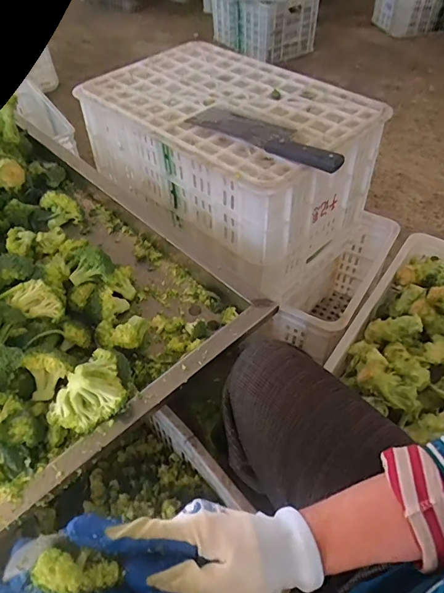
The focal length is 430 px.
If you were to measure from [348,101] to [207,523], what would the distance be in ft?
2.49

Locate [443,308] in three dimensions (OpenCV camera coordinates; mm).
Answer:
(404, 22, 782)

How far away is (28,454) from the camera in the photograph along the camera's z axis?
48.3 cm

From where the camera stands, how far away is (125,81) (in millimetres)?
903

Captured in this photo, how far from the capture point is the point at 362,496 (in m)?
0.34

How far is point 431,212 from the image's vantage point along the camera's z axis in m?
1.43

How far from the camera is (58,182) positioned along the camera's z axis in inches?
35.61

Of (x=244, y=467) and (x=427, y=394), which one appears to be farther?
(x=427, y=394)

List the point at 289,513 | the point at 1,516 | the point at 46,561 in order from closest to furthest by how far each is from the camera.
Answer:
1. the point at 46,561
2. the point at 289,513
3. the point at 1,516

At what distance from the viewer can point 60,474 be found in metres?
0.45

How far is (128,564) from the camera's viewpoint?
28.3cm

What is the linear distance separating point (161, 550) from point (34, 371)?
0.31 metres

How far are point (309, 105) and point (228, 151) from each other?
218mm

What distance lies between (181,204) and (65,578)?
64.3 centimetres

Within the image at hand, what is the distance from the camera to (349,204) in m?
0.84

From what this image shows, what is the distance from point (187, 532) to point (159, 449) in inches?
20.51

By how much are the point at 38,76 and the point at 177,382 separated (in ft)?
8.15

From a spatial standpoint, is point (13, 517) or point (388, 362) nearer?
point (13, 517)

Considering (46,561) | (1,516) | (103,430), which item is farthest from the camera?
(103,430)

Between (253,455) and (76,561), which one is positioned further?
(253,455)

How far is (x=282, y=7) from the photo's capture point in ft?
7.96

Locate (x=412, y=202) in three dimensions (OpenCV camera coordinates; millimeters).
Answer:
(666, -327, 1501)

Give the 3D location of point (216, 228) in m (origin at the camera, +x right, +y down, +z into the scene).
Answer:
(-0.010, -0.121, 0.767)
